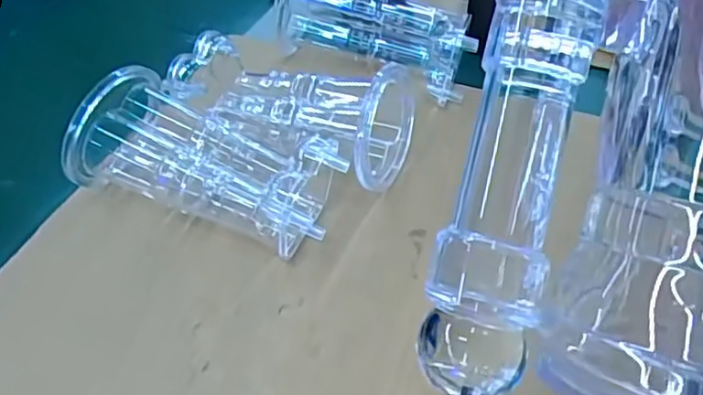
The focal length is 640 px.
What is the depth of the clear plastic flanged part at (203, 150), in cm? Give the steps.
Opposite edges: (73, 113), (325, 203)
Real size ≈ 14.3 cm
Size in the image = √((325 − 73)² + (203 − 113)²) = 268 px
Depth = focal length × real size / size in the image = 640 × 14.3 / 268 = 34.1 cm
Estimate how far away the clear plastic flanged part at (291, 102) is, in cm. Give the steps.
Opposite edges: (196, 38), (408, 154)
Real size ≈ 14.1 cm
Size in the image = √((408 − 196)² + (154 − 38)²) = 242 px
Depth = focal length × real size / size in the image = 640 × 14.1 / 242 = 37.3 cm
